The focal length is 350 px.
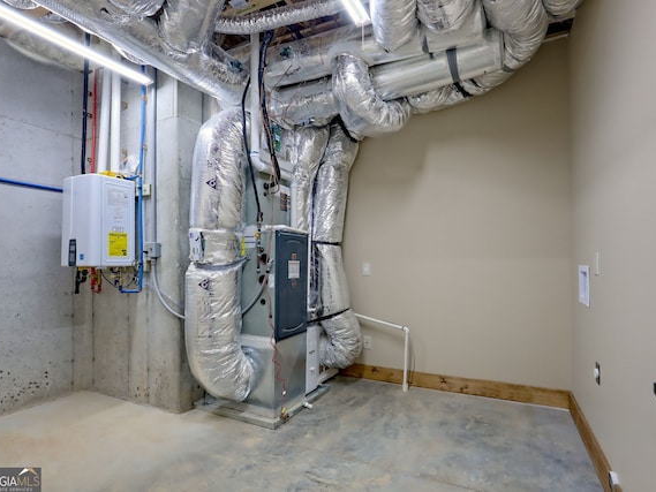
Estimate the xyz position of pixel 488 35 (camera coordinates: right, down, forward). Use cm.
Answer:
(109, -144, 237)

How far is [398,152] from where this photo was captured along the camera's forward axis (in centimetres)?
350

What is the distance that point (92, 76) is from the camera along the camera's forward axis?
3.31 metres

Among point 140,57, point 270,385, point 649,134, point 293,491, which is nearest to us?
point 649,134

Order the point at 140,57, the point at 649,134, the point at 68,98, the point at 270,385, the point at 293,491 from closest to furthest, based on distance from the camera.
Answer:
the point at 649,134, the point at 293,491, the point at 140,57, the point at 270,385, the point at 68,98

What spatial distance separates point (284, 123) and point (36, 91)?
2042 millimetres

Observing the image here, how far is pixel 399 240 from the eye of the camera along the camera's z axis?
3.47 metres

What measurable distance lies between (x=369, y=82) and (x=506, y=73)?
1.04 metres

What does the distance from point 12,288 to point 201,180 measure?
176 cm

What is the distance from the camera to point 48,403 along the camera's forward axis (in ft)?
9.74

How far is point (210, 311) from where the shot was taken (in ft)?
8.33

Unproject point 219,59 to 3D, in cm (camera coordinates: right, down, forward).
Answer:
(-78, -136, 258)

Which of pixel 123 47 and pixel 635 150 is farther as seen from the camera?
pixel 123 47

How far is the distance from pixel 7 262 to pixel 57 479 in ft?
5.74

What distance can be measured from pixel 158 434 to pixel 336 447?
1.23m

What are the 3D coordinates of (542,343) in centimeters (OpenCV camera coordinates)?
(180, 82, 291)

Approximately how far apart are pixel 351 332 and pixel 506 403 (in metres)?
1.43

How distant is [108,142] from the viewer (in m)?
3.13

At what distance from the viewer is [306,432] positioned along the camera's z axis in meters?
2.46

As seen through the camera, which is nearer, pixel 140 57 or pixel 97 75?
pixel 140 57

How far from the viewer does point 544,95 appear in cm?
294

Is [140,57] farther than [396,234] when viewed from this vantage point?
No

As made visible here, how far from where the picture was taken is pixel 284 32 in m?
3.03
